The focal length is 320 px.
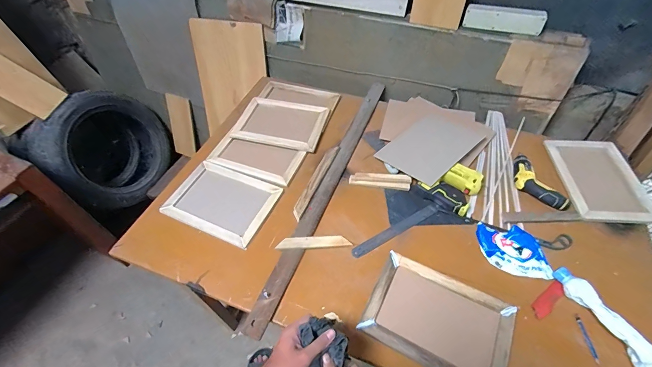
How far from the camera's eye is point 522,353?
2.159ft

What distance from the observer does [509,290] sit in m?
0.73

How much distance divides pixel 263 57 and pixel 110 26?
1021 mm

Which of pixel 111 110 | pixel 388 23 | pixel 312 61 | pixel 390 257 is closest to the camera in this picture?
pixel 390 257

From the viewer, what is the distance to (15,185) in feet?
3.55

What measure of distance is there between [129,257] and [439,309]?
77.6cm

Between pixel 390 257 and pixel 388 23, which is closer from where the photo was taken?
pixel 390 257

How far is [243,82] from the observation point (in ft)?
4.52

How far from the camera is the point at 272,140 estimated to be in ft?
3.43

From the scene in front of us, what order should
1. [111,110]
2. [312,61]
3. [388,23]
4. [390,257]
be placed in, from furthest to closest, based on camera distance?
[111,110], [312,61], [388,23], [390,257]

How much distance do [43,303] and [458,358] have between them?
6.037 feet

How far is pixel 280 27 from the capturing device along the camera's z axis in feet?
4.06

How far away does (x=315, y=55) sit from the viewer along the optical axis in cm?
125.1

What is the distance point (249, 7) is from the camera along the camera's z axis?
4.068 ft

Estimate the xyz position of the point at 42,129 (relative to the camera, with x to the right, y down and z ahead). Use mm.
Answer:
(-1202, -227, 1339)

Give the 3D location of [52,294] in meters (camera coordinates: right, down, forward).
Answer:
(-1.323, 0.536, 1.527)

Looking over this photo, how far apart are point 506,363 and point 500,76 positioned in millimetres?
841

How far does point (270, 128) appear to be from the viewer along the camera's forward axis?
3.543 feet

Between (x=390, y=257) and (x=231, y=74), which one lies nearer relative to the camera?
(x=390, y=257)

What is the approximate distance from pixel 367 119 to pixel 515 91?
0.49m

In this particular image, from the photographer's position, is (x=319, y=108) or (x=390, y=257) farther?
(x=319, y=108)

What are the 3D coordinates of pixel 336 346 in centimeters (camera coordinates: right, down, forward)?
(1.7, 28.0, 54.3)

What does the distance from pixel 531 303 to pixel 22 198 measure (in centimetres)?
165.6
